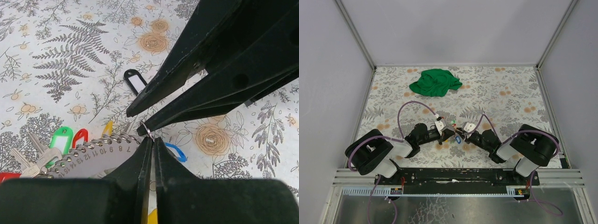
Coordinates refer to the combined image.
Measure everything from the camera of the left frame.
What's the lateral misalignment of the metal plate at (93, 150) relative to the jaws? Close to 1.9in left.
